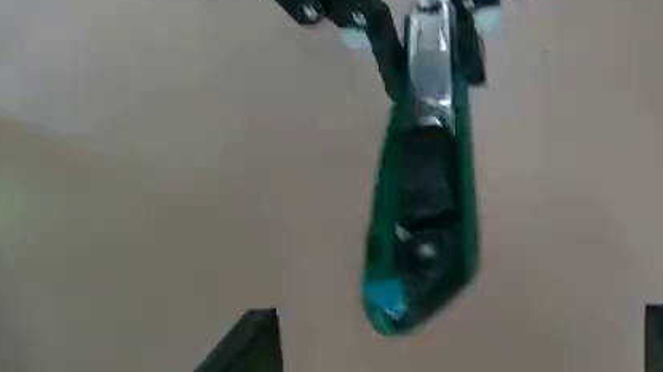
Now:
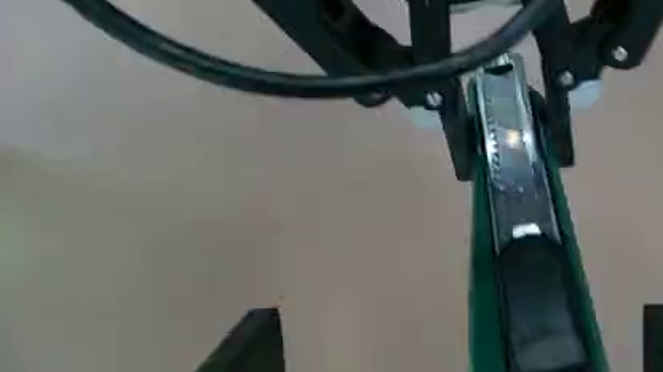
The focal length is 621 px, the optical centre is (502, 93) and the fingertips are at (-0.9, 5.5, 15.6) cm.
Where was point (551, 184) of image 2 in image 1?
[456, 94]
